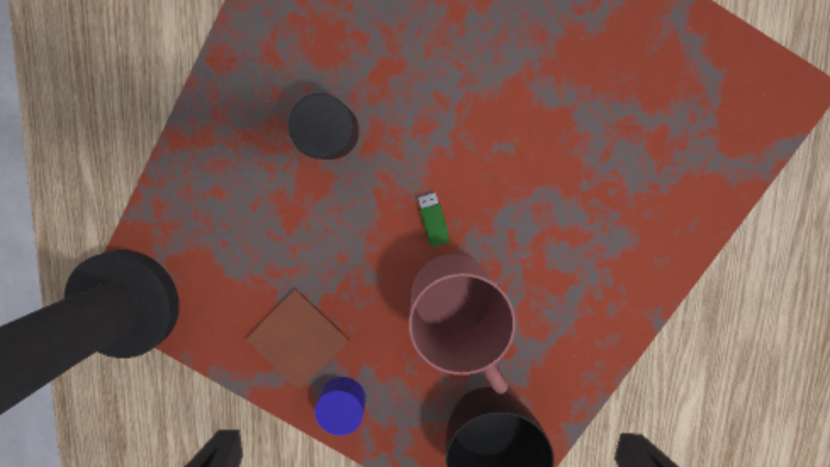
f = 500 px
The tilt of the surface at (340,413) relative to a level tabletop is 0 deg.
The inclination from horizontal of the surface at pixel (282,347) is 0 deg.
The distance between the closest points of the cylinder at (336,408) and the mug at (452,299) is 7.8 cm.
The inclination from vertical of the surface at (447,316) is 90 deg.
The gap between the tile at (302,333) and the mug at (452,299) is 6.1 cm.
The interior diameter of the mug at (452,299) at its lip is 6.7 cm.
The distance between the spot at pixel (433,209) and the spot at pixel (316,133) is 10.8 cm.
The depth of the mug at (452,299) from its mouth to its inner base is 7.4 cm.
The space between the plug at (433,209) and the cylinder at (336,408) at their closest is 13.3 cm.
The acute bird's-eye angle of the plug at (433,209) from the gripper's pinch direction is 73 deg.
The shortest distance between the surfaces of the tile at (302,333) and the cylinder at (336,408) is 1.3 cm.
